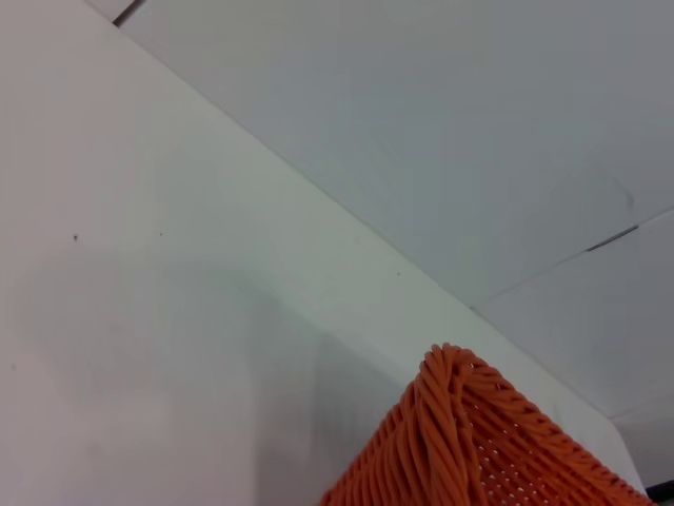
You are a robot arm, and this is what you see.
The camera is separated from point (207,220) by 312mm.
The camera is separated from point (107,351) by 221mm.
The camera is separated from point (587,425) by 716mm.
The camera is separated from point (269,228) by 358mm.
